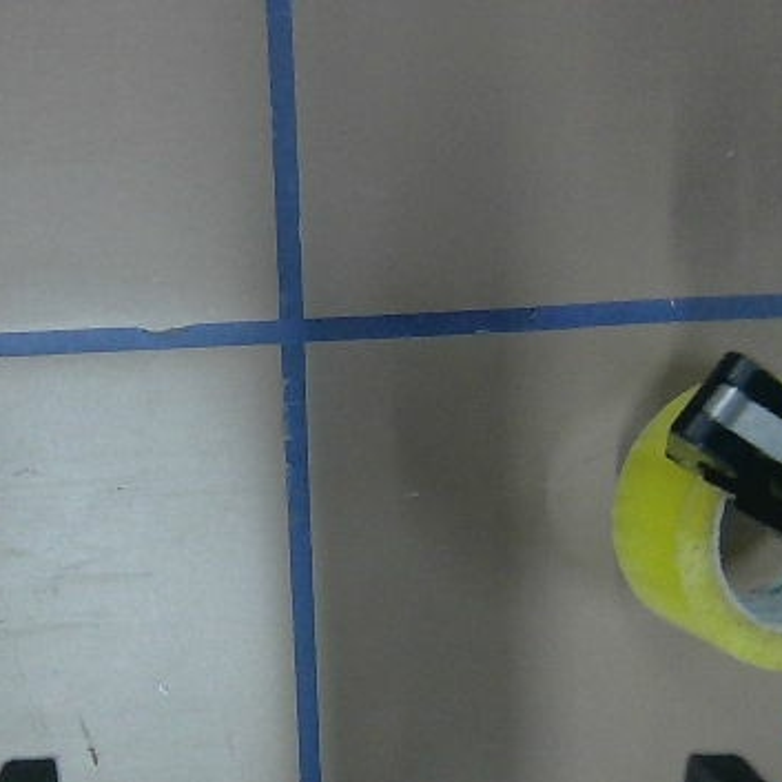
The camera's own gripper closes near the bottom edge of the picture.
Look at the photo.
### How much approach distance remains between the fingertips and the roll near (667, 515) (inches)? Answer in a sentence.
Depth-wise, along the approach, the roll near (667, 515) lies in front of the fingers by 9.0 in.

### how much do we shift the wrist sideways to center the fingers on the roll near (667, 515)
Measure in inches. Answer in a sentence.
The off-center distance of the roll near (667, 515) from the gripper centerline is 4.7 in to the right.

